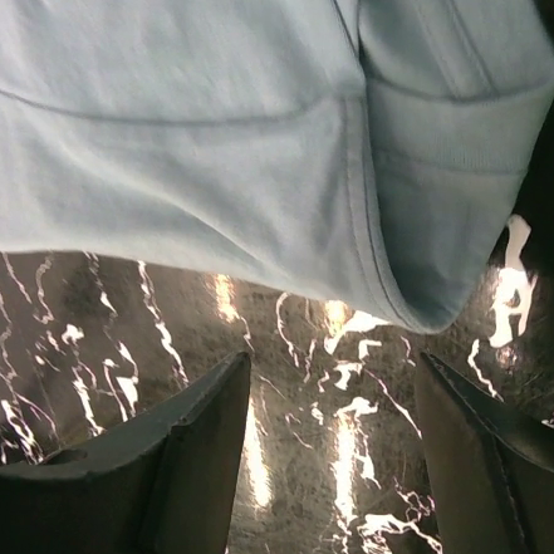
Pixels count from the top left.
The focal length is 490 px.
Input: Measure how far the cloth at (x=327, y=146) is from the gripper's fingertips. Reply in plain English.
Output: 2.8 in from the fingertips.
